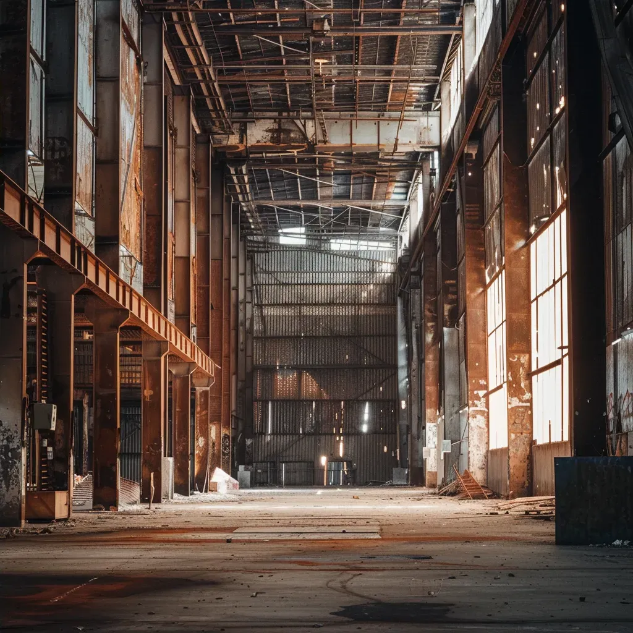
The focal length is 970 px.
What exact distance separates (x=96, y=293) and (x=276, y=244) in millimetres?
31598

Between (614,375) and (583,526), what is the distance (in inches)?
198

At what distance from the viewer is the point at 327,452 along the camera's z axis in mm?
48094

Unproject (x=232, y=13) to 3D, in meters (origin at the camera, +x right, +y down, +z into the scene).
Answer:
(-2.22, -8.04, 25.75)

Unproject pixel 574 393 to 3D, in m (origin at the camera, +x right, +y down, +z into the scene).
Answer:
(4.11, 1.22, 15.42)

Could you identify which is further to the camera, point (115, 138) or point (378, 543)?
point (115, 138)

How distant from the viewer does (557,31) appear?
1772cm

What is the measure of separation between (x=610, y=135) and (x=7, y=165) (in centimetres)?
939

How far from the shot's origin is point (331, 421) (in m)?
48.4

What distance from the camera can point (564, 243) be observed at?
58.0ft

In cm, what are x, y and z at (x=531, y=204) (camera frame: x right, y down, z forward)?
(468, -243, 2111)

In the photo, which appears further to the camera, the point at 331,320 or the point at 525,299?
the point at 331,320

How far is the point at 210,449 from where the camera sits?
35.5 metres

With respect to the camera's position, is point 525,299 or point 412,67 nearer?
point 525,299

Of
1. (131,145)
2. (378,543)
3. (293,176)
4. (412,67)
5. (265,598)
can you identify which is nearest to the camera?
(265,598)

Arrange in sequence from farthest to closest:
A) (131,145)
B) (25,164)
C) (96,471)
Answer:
(131,145)
(96,471)
(25,164)

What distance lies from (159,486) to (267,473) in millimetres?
24322

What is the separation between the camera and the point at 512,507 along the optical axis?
1758cm

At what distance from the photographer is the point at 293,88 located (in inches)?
1266

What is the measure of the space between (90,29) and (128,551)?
13.9 metres

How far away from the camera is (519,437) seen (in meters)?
21.0

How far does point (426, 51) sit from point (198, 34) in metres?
7.21

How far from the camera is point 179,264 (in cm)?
3031
